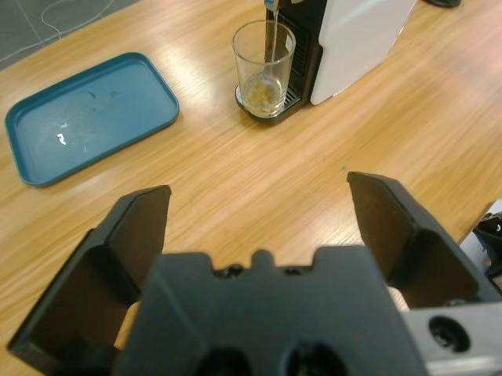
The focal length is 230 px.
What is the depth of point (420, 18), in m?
0.45
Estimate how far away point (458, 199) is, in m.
0.32
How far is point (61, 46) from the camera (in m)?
0.41
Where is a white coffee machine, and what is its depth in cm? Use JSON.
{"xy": [358, 39], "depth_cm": 29.6}
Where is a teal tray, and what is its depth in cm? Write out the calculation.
Location: (90, 117)
Endpoints: (13, 154), (163, 79)
Apparent span = sqrt((163 - 13)**2 + (154 - 79)**2) = 168 px
Real span ~ 24.3 cm
Distance from the camera = focal length * real span / apparent span = 230 * 24.3 / 168 = 33.3 cm
